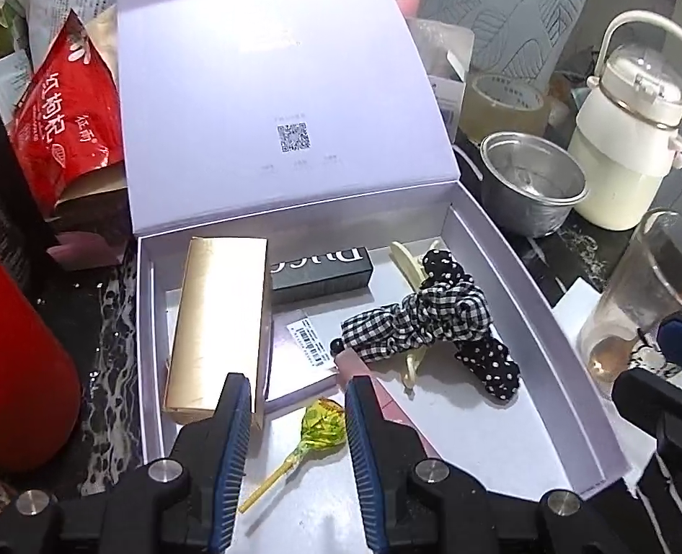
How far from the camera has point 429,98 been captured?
304mm

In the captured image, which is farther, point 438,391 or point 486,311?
point 438,391

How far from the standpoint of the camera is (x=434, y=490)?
0.075 m

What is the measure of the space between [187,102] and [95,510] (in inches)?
10.40

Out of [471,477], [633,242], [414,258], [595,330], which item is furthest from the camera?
[414,258]

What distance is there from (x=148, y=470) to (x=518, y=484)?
0.721 ft

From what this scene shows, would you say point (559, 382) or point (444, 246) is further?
point (444, 246)

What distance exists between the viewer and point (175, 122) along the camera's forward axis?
26.3 cm

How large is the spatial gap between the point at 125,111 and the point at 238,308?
0.532 feet

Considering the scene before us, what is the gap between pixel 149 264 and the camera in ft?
0.863

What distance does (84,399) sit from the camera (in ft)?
0.792

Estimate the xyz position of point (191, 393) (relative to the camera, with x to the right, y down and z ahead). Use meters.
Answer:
(-0.069, 0.055, 0.193)

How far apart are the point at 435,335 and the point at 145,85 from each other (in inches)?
9.74

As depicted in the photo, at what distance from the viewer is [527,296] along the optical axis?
25.2cm

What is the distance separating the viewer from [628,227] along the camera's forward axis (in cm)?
35.2

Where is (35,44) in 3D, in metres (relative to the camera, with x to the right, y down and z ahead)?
(-0.317, -0.251, 0.338)

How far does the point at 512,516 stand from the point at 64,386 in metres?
0.243

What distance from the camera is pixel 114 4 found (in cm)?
28.1

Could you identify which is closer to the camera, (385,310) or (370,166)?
(385,310)

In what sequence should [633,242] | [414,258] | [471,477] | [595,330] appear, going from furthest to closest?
[414,258] > [595,330] > [633,242] > [471,477]

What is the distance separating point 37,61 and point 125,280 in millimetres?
287

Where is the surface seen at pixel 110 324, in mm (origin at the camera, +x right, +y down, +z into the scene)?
(-161, 34, 280)

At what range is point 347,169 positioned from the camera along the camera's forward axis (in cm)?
28.3
